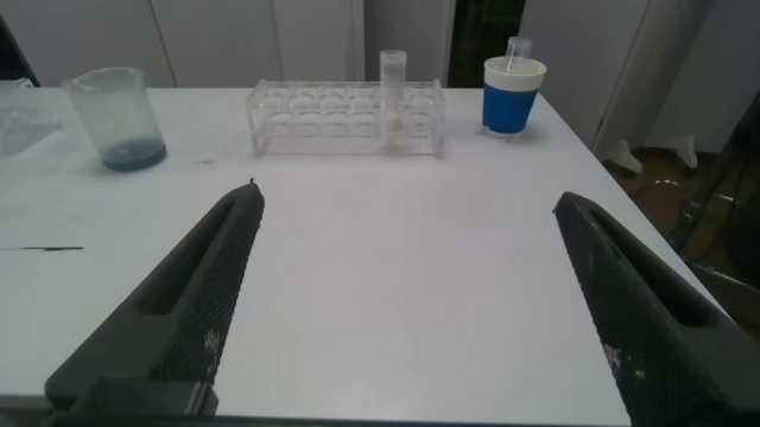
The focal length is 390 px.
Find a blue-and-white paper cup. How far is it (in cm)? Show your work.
Location: (511, 88)
Edge pixels: (512, 132), (515, 58)
Size in pixels = √((515 - 512)² + (132 - 58)²) = 74 px
True size ≈ 9.7 cm
Depth = focal length · true size / size in pixels = 390 · 9.7 / 74 = 51.1 cm
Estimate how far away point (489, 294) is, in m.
0.315
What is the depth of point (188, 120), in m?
0.580
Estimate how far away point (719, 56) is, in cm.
154.6
